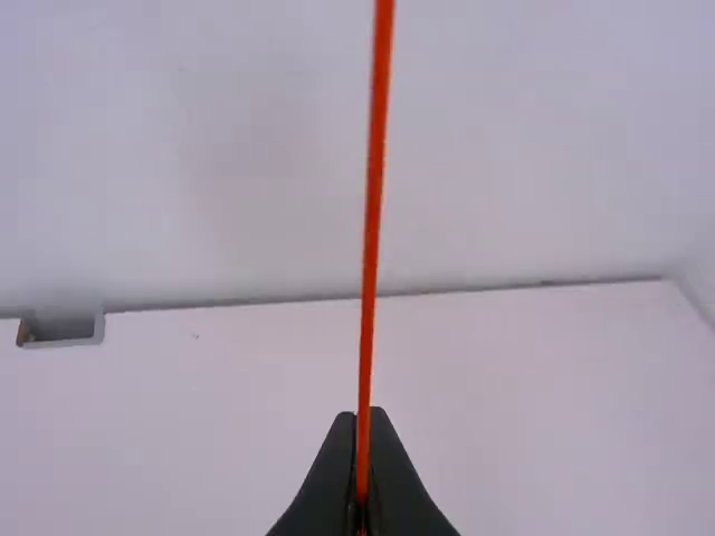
The scene depth at point x=408, y=328 is 0.49 m.
The scene depth at point x=199, y=303 is 0.45 m.
The scene depth at point x=86, y=343 is 0.38 m.
The scene depth at point x=207, y=302 is 0.45 m.
